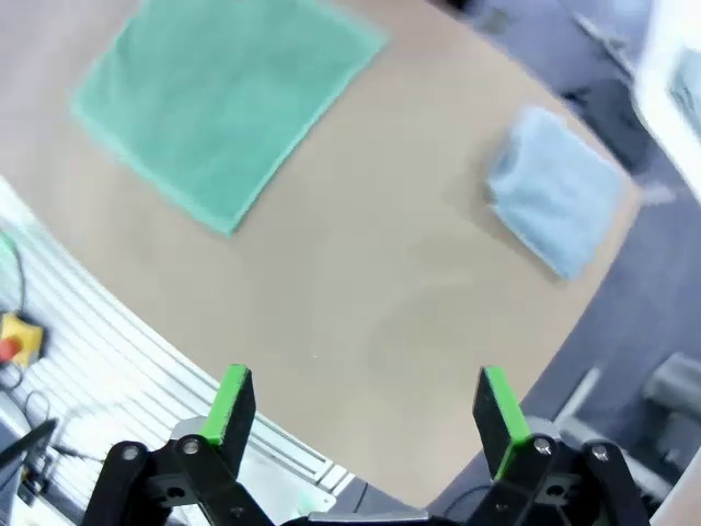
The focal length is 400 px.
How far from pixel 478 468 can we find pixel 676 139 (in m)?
1.421

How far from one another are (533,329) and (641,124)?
1.041 m

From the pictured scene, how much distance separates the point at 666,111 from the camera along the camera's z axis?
1.703 ft

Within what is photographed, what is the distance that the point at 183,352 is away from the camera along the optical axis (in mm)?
462

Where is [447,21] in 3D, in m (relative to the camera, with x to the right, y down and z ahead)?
(0.134, -0.352, 0.471)

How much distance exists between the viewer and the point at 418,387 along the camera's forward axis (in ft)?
1.610

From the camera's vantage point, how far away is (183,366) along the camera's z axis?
0.599m

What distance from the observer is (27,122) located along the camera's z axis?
0.422 metres

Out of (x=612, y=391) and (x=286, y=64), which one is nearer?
(x=286, y=64)

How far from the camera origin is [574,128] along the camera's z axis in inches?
19.50

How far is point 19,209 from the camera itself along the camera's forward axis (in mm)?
552

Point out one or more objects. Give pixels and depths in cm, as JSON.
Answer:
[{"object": "blue towel", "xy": [559, 192], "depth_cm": 47.3}, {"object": "green towel", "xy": [225, 104], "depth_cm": 45.0}]

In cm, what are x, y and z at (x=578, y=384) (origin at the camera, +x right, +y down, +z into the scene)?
(98.1, 48.6, 148.3)

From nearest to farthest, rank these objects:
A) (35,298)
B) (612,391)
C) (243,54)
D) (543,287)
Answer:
(243,54)
(543,287)
(35,298)
(612,391)

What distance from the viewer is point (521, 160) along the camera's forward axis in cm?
44.9

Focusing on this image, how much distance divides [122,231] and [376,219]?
12.75 inches

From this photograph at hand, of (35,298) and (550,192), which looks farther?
(35,298)

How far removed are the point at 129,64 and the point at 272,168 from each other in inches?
10.51
